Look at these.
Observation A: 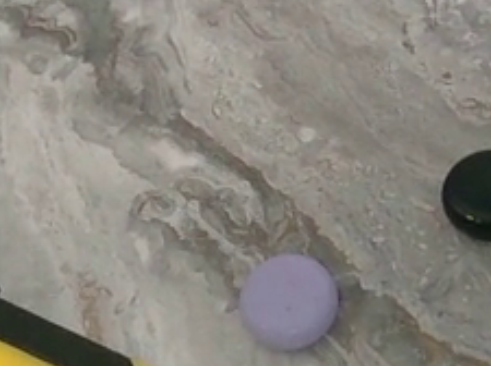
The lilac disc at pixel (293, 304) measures 4.8 centimeters across.
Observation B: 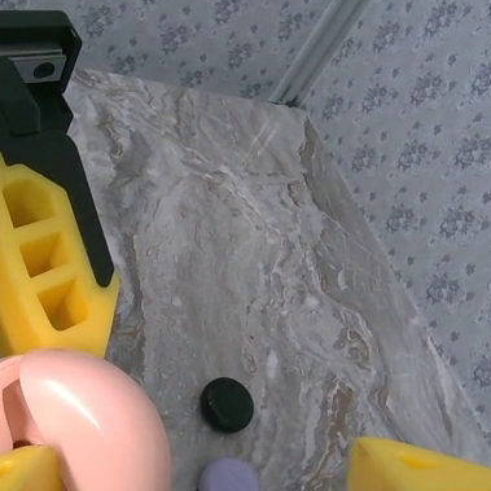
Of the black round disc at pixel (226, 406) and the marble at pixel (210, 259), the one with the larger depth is the marble.
